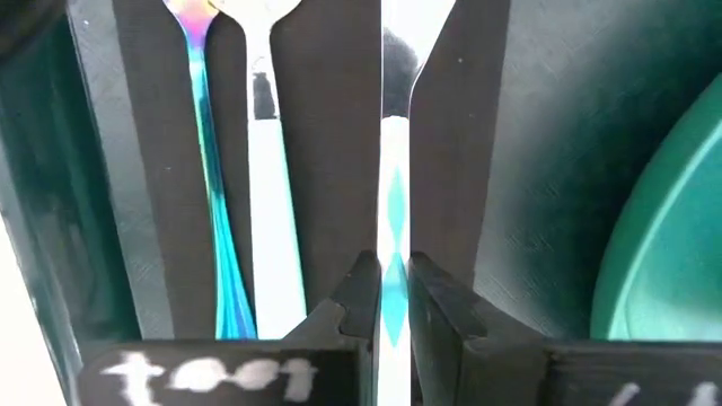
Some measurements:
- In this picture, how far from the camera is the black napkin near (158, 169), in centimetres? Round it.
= 12
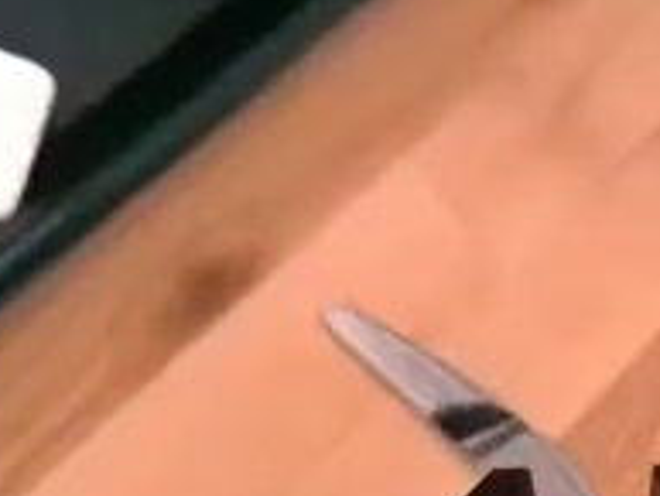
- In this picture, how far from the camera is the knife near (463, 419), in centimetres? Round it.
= 29
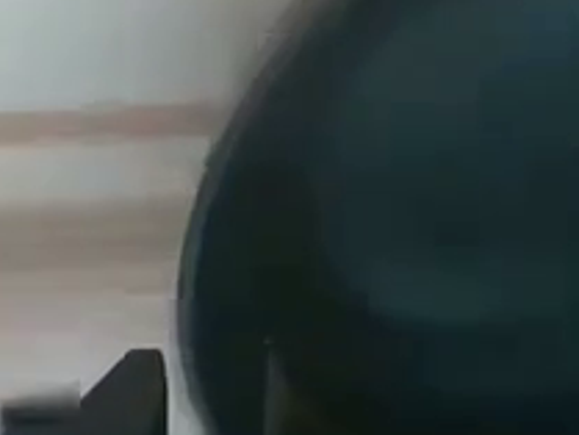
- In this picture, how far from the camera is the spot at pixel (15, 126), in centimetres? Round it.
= 21
